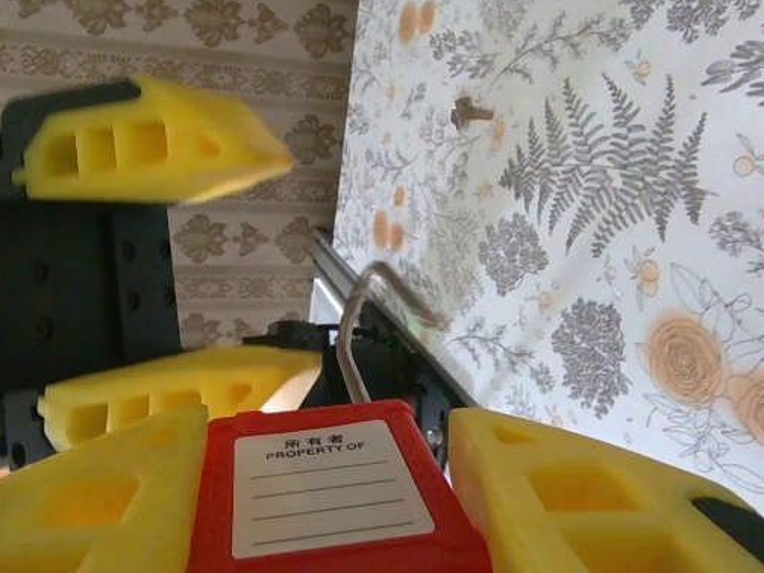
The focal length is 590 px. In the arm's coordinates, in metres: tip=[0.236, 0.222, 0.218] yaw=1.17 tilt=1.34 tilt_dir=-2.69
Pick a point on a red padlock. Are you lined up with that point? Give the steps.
Red padlock: at (331, 482)
Spot straight below the gripper: (334, 434)
Gap right in the picture ≈ 0.005 m
Gap up in the picture ≈ -0.006 m
Picture right, in the arm's axes = (cos(yaw), sin(yaw)) = (cos(1.17), sin(1.17)) = (0.390, 0.921)
Picture up, in the arm's axes = (-sin(yaw), cos(yaw)) = (-0.921, 0.390)
Move = gap right × picture right + gap up × picture up = 0.005 × (0.390, 0.921) + (-0.006) × (-0.921, 0.390) = (0.007, 0.002) m
New position = tip + move = (0.236, 0.222) + (0.007, 0.002) = (0.243, 0.224) m
Length of the move = √(0.007² + 0.002²) = 0.007 m
Lined up (within 0.02 m)? 0.007 < 0.02, so yes
